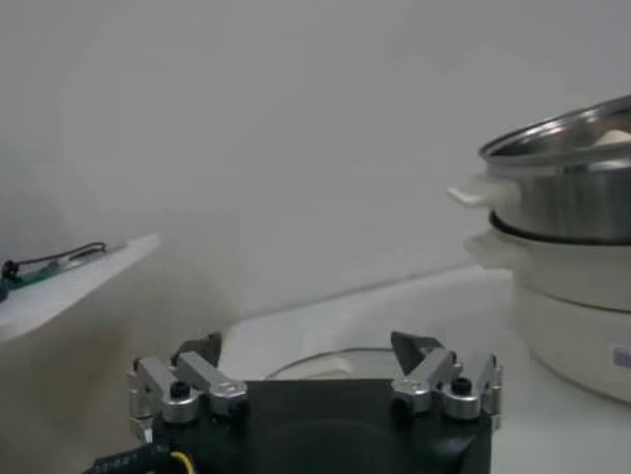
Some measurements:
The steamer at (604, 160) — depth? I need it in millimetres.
approximately 302mm
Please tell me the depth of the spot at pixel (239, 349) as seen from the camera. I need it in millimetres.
approximately 667mm
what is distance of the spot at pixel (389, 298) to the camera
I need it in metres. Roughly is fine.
approximately 0.71m
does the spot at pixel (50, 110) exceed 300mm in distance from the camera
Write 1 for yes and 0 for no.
1
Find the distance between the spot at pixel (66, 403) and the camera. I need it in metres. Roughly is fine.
approximately 0.90m
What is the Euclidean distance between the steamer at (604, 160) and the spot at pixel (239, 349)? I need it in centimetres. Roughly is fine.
approximately 54cm
